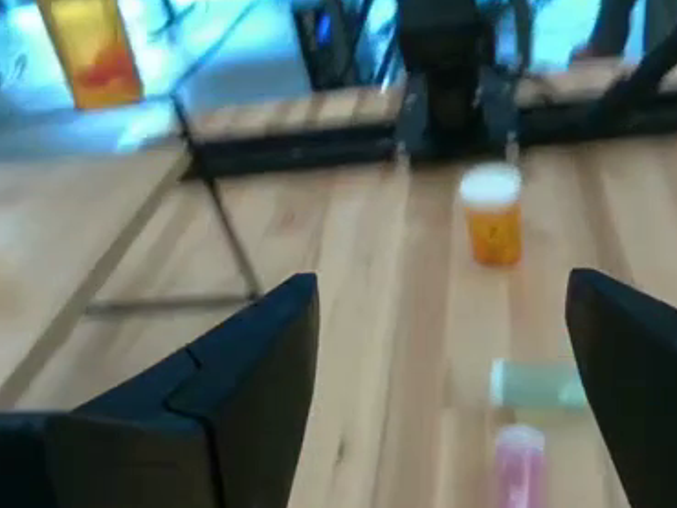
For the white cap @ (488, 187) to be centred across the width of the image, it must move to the left.
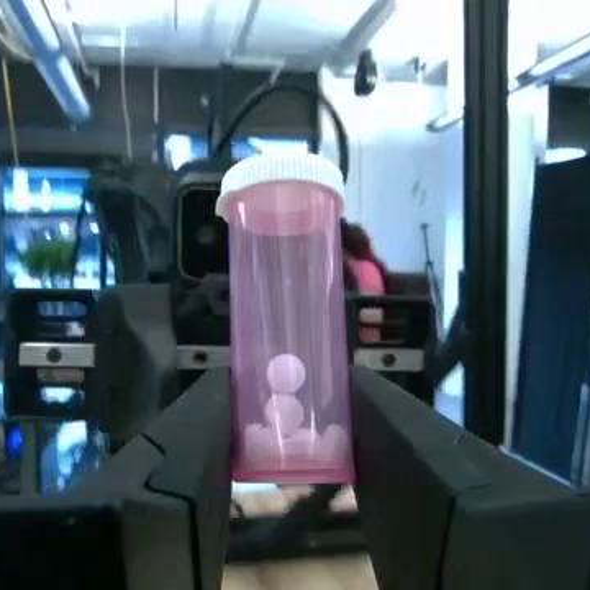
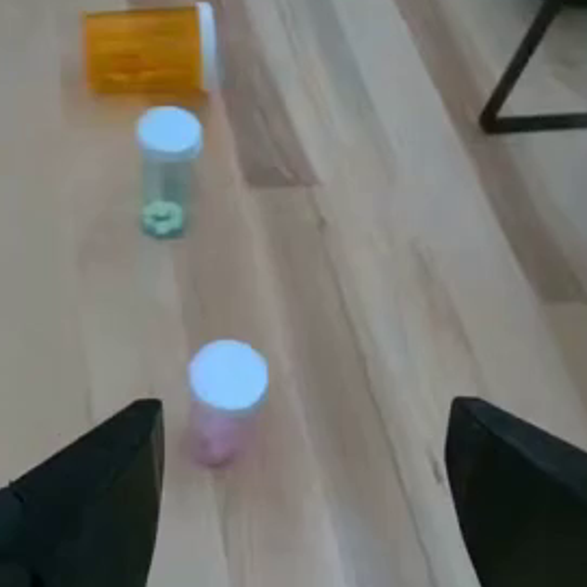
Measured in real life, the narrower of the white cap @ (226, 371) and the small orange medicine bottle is the white cap.
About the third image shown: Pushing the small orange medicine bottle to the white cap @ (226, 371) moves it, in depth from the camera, closer
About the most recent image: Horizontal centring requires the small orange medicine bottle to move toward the right.
